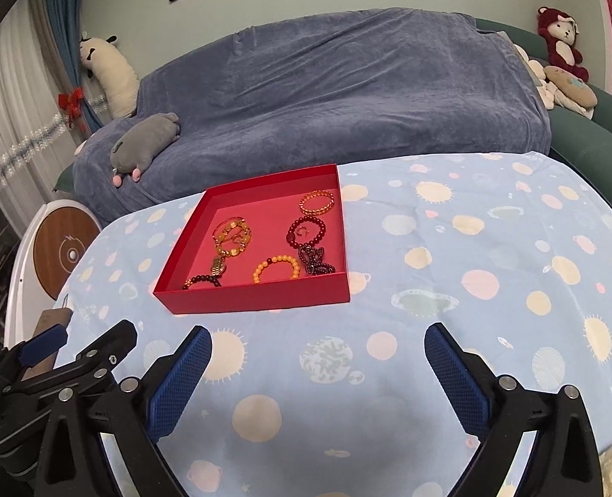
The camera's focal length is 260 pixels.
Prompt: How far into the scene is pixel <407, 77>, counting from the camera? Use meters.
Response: 0.978

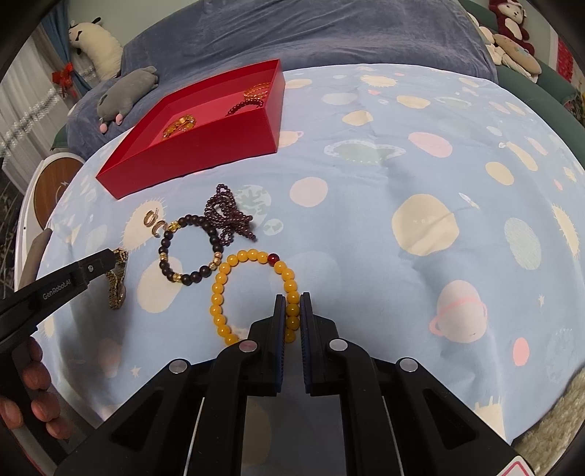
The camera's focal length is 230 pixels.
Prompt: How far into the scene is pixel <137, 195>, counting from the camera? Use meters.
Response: 0.232

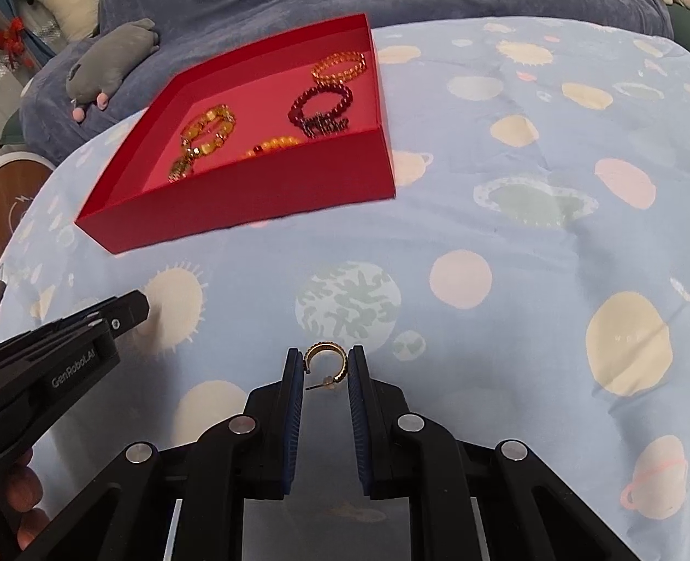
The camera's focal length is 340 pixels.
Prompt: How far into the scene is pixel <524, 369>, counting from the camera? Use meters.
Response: 0.124

